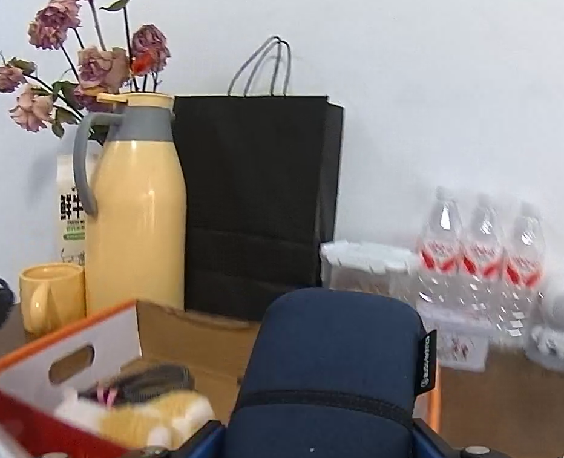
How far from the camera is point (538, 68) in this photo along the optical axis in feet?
1.94

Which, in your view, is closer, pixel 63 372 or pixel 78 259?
pixel 63 372

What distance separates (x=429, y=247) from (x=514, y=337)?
19.2cm

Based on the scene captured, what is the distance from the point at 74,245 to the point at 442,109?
1.990 ft

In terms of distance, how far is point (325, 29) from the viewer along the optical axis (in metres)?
0.69

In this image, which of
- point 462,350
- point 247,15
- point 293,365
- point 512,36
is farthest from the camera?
point 247,15

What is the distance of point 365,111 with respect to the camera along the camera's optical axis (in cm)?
68.4

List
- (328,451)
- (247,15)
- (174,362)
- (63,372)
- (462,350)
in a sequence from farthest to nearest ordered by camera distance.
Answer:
(247,15)
(462,350)
(174,362)
(63,372)
(328,451)

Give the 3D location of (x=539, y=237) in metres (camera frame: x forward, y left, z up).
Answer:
(0.585, -0.374, 0.002)

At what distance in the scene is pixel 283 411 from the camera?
11.0 centimetres

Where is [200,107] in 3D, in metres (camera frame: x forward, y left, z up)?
(0.664, 0.124, 0.187)

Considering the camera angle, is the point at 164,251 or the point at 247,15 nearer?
the point at 164,251

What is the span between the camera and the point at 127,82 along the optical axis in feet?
2.10

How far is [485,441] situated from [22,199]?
1.03 m

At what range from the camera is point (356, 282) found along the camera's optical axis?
1.897 ft

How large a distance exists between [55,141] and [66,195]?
1.037 feet

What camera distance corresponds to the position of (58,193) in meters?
0.65

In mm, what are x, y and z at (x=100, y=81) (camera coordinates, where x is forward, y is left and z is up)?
(592, 260, 222)

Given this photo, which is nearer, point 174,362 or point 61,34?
point 174,362

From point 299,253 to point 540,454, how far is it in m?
0.40

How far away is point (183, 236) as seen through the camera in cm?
60.3

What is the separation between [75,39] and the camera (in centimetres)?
85.4

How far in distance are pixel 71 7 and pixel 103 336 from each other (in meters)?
0.47
